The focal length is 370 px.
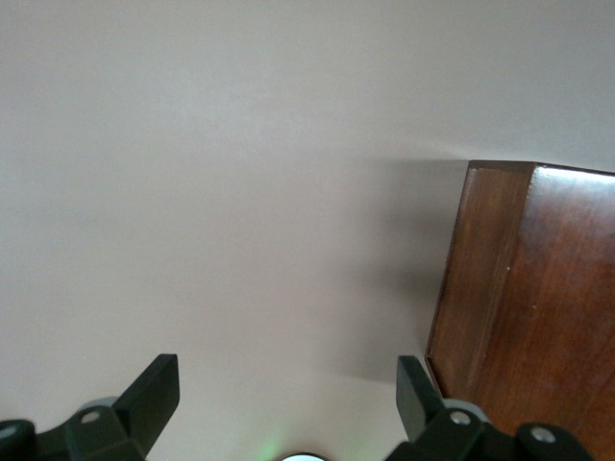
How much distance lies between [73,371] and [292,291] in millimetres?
476

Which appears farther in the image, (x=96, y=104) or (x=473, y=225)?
(x=96, y=104)

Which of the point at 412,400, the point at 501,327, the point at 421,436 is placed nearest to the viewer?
the point at 421,436

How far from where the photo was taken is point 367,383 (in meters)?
0.68

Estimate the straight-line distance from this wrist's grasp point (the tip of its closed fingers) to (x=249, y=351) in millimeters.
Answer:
552

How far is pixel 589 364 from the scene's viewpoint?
0.41 m

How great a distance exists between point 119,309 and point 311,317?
36.1 cm

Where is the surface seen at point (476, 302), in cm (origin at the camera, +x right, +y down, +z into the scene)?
(21.1, 8.6, 47.2)

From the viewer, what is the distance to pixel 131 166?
0.64 meters

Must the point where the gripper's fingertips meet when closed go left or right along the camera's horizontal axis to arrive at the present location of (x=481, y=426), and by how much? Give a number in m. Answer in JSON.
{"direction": "right", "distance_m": 0.057}

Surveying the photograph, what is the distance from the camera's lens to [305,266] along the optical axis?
2.107ft

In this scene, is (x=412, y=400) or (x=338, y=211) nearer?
(x=412, y=400)

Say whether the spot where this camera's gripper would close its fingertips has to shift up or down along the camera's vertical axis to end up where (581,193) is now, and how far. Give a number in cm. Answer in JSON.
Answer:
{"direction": "up", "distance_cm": 10.4}

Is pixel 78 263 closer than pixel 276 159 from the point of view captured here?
No

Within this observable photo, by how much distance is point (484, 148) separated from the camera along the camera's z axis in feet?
1.89

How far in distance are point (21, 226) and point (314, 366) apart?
596mm

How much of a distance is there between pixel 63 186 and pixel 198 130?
0.887 feet

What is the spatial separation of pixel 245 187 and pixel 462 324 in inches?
15.48

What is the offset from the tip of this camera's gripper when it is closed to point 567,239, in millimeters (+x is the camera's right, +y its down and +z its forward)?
(279, -57, 222)

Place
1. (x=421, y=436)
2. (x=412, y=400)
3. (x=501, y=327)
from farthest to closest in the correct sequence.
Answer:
(x=501, y=327)
(x=412, y=400)
(x=421, y=436)

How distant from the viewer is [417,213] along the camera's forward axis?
0.61 m

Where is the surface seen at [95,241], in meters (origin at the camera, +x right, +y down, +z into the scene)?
(-0.389, 0.013, 0.670)

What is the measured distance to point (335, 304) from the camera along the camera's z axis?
25.63 inches

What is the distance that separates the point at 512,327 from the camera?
411 mm

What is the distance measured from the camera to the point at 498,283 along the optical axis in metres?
0.42

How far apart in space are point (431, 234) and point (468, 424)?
0.53 metres

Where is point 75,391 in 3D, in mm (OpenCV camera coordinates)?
(-471, 314, 740)
